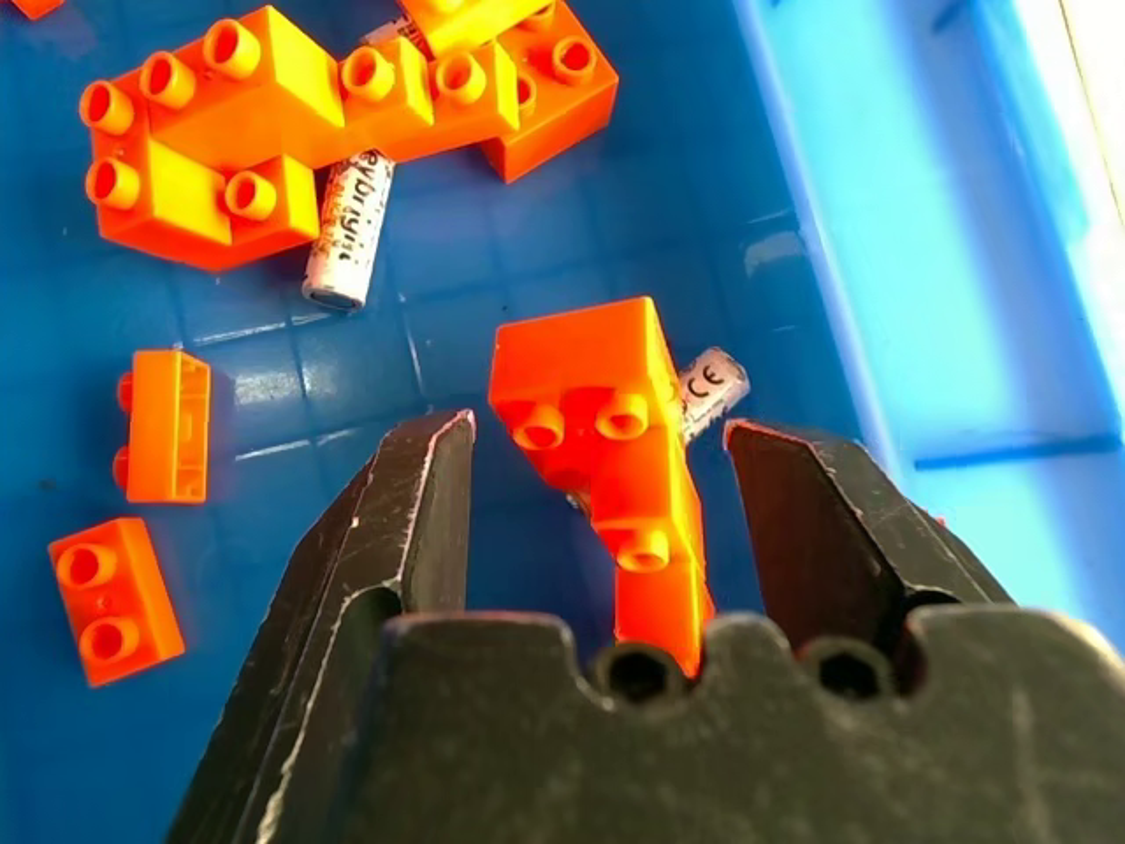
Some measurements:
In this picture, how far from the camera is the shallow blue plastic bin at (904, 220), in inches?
~6.7 in

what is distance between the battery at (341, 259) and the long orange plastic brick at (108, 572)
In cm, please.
~7.8 cm

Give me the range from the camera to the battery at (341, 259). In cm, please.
~14.9 cm

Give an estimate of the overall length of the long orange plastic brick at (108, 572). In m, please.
~0.030 m

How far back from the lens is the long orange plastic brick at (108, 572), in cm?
~13.3 cm

